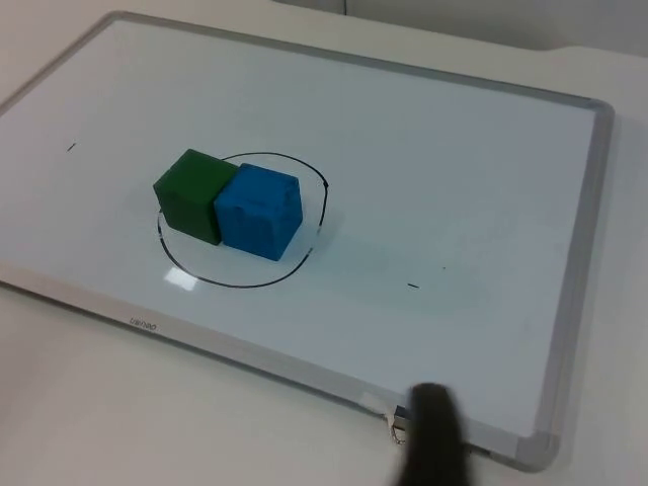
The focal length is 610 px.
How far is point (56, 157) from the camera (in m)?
0.583
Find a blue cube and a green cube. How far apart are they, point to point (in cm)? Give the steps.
Blue cube: at (257, 208), depth ~ 45.2 cm
Green cube: at (187, 189), depth ~ 46.9 cm
Offset across the image ~ 5.7 cm
Depth offset = 46.9 - 45.2 = 1.7 cm
Distance = sqrt(offset across the image**2 + depth offset**2) = sqrt(5.7**2 + 1.7**2) = 5.9 cm
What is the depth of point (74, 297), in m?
0.473
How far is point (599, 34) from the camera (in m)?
0.668
